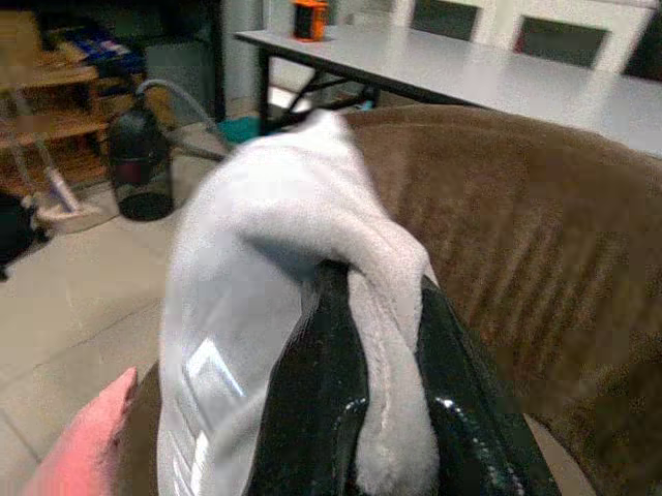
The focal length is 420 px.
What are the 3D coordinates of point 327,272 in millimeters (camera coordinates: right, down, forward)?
(-1, 5, 78)

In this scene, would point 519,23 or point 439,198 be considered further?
point 519,23

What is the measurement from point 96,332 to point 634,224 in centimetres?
113.6

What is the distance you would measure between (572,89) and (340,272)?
100.8cm

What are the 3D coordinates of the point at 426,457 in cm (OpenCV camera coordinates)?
(1.3, 2.9, 5.7)

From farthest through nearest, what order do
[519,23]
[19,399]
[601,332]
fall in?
[519,23]
[19,399]
[601,332]

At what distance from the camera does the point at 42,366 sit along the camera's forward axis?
964 mm

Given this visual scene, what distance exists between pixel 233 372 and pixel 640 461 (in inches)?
22.85

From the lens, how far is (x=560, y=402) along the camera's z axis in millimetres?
567

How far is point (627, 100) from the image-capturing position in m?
0.853

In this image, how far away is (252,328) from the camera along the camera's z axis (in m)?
0.111

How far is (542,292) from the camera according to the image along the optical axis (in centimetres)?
56.1

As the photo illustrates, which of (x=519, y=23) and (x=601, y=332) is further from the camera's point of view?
(x=519, y=23)

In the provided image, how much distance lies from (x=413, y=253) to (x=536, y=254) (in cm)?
55.3

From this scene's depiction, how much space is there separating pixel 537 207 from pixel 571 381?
0.776 feet

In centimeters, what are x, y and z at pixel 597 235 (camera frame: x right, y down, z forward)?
(34.1, -1.4, 53.1)

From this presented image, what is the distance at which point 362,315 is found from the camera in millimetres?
66

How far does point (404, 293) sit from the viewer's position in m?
0.069

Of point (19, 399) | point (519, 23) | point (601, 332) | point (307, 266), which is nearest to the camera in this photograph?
point (307, 266)

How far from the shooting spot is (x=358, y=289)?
0.071 metres

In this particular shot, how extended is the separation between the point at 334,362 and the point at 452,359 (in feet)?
0.057

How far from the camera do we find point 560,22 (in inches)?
42.75

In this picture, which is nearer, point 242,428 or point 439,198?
point 242,428
